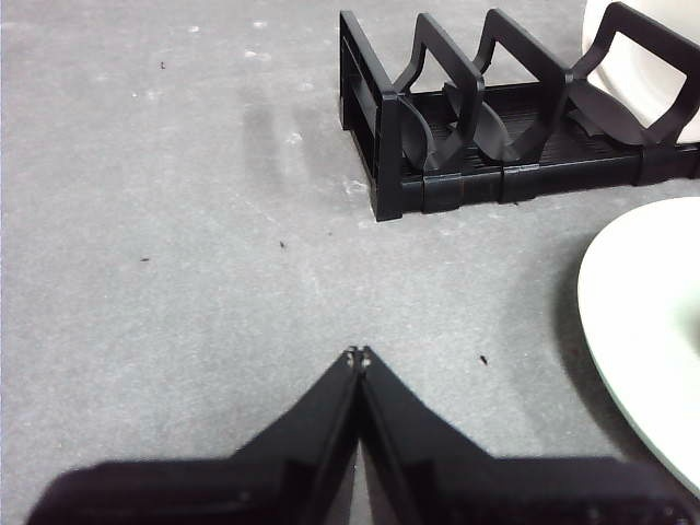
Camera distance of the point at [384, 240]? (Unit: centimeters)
28.2 centimeters
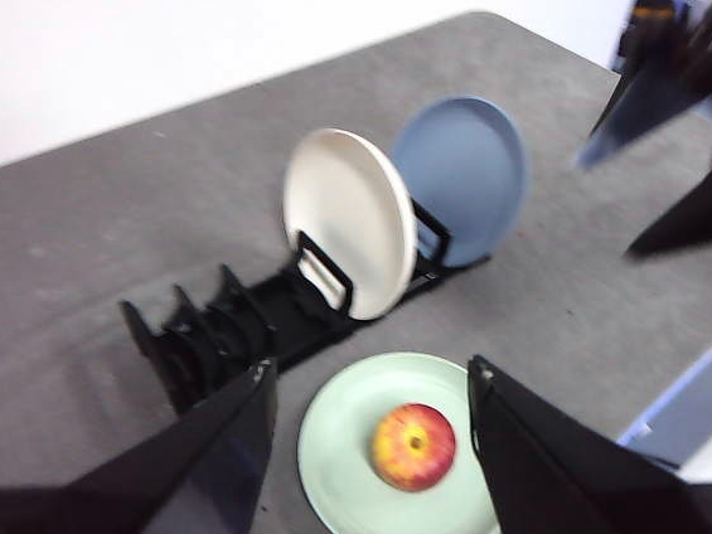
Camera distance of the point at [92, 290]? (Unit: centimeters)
66.4 centimeters
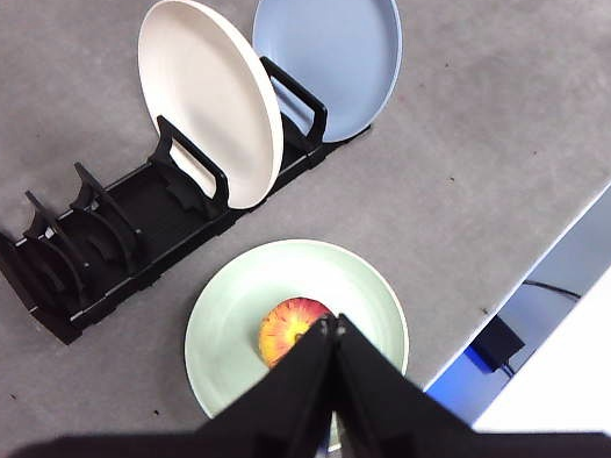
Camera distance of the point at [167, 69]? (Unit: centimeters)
54.2 centimeters
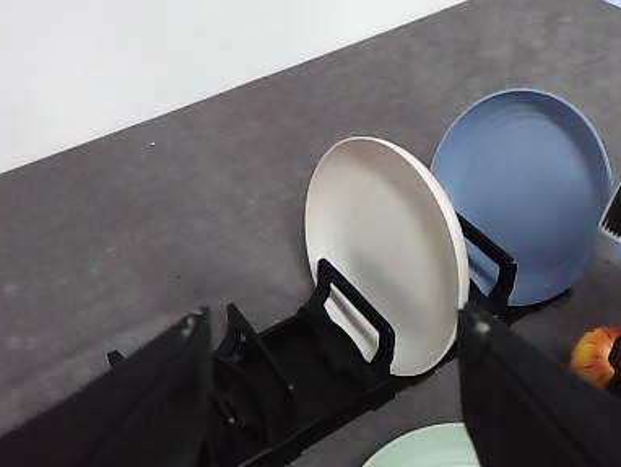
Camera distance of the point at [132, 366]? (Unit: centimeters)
10.7 centimeters
